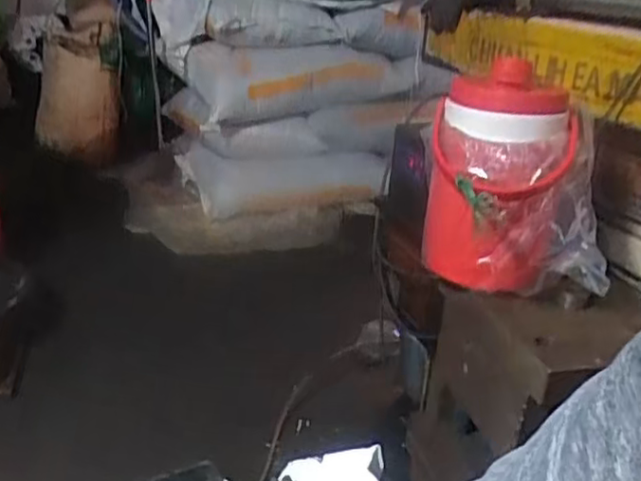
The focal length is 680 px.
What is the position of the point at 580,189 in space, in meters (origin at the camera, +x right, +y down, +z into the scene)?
(0.233, -0.045, 0.611)

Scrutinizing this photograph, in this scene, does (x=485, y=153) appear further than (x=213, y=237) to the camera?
No

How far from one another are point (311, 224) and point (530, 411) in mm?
1625

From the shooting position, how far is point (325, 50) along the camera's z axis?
2.609 metres

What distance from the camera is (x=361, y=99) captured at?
8.883 ft

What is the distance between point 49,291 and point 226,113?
92.2cm

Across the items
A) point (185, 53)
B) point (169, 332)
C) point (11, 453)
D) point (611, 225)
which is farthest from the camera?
point (185, 53)

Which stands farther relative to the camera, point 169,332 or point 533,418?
point 169,332

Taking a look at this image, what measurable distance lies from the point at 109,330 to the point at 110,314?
0.043 m

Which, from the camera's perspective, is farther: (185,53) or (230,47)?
(185,53)

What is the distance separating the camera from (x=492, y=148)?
2.012 feet

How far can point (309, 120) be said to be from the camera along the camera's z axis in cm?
229.5

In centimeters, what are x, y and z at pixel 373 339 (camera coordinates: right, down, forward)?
(11.2, 21.1, 145.1)

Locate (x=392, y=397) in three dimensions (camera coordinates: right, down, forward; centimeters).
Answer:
(15.4, 33.8, 147.0)

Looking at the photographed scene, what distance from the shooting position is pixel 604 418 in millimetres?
236

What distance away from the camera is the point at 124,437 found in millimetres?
1644

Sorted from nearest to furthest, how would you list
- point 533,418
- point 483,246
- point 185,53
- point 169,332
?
point 533,418 → point 483,246 → point 169,332 → point 185,53

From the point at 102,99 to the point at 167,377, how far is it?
1429mm

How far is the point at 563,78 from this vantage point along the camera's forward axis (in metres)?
0.727

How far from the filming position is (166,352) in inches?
67.17

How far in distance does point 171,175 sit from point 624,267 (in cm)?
206.3

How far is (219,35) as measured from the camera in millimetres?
2618

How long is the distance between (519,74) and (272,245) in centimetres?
158.0
